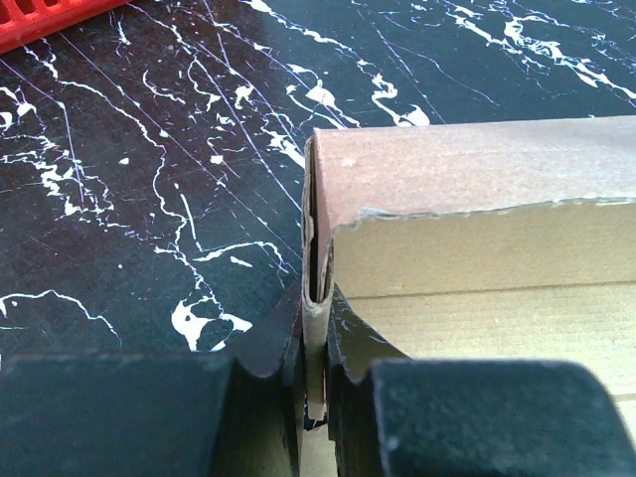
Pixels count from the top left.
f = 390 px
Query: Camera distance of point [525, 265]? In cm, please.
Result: About 16.1cm
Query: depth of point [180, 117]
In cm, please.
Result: About 22.5cm
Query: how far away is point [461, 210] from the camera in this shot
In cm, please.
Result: About 7.4cm
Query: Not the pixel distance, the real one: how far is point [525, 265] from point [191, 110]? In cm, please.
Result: About 19.6cm
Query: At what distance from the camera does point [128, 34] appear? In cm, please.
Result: About 26.0cm
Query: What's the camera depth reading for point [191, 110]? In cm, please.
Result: About 22.8cm
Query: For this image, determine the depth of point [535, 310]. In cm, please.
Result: About 17.3cm
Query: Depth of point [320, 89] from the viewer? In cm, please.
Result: About 24.6cm
